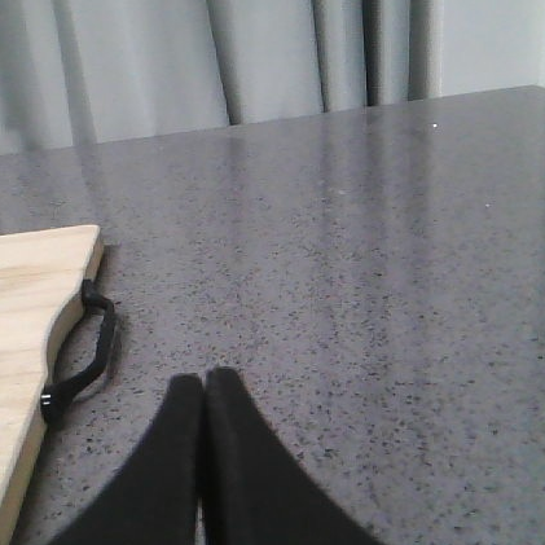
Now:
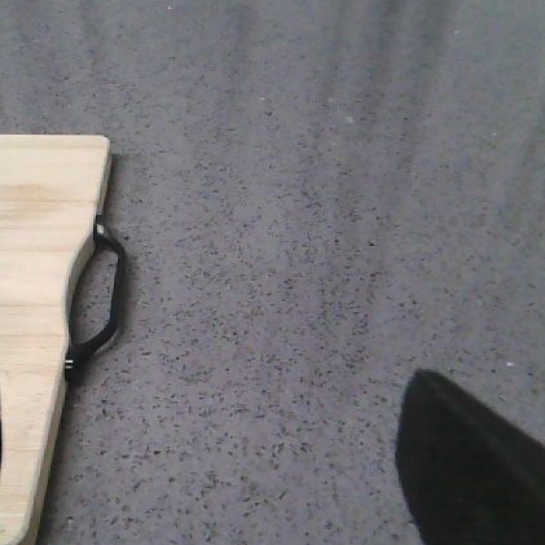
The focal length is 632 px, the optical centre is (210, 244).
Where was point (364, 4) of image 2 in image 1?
[344, 122]
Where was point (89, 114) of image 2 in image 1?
[84, 222]
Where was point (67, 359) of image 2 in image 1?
[45, 394]
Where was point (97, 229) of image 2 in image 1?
[85, 293]
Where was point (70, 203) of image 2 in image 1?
[57, 273]
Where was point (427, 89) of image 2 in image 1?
[415, 164]
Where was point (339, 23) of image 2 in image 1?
[322, 136]
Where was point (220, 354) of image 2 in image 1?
hidden
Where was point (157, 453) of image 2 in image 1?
hidden
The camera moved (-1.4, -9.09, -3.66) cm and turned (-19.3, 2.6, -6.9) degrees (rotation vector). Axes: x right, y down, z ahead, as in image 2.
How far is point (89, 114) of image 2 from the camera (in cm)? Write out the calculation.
Same point in image 1: (84, 222)
Lens distortion: small
Without the rotation = (84, 222) rotated by (19.3, -2.6, 6.9) degrees = (60, -22)
Shift in y = -22 - 114 = -136 px
Pixels from centre = -22 - 244 = -266 px
Depth = (focal length × move down - pixels from centre × move ahead) / shift = (632 × (-9.09) - (-266) × (-3.66)) / (-136) = (-5744.88 - 973.56) / (-136) = -6718.44 / (-136) = 49.4 cm
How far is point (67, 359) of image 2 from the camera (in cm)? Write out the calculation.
Same point in image 1: (45, 394)
Lens distortion: small
Without the rotation = (45, 394) rotated by (19.3, -2.6, 6.9) degrees = (13, 157)
Shift in y = 157 - 359 = -202 px
Pixels from centre = 157 - 244 = -87 px
Depth = (focal length × move down - pixels from centre × move ahead) / shift = (632 × (-9.09) - (-87) × (-3.66)) / (-202) = (-5744.88 - 318.42) / (-202) = -6063.3 / (-202) = 30.0 cm
